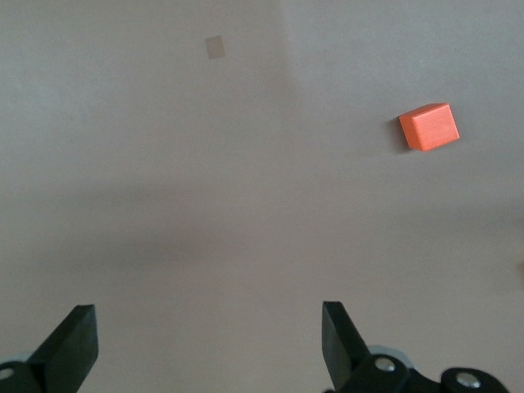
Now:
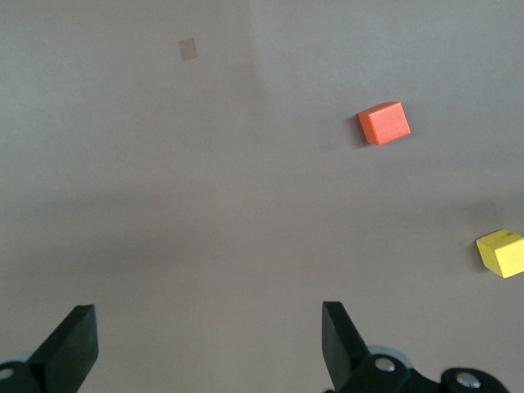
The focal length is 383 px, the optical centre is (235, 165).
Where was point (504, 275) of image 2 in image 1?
out of view
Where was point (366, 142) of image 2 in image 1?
[408, 147]
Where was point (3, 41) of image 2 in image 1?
[24, 41]
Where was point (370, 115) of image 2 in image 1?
[414, 118]
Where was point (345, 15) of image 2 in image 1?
[386, 8]
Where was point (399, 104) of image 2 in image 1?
[447, 107]
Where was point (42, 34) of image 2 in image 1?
[64, 33]
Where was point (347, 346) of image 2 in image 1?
on the gripper
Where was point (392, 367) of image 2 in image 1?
on the gripper
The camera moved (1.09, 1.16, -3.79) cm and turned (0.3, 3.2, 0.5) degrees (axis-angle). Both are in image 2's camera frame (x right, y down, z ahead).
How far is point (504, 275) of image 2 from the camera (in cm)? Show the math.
In image 1: out of view, so can't triangulate
Depth by eye ≈ 56.9 cm
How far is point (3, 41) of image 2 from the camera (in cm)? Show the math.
In image 1: (24, 41)
Lens distortion: small
Without the rotation = (24, 41) rotated by (-0.3, -3.2, -0.5) degrees = (-6, 41)
Parallax in x = -6 - 3 = -9 px, too small to triangulate
Depth by eye ≈ 56.8 cm
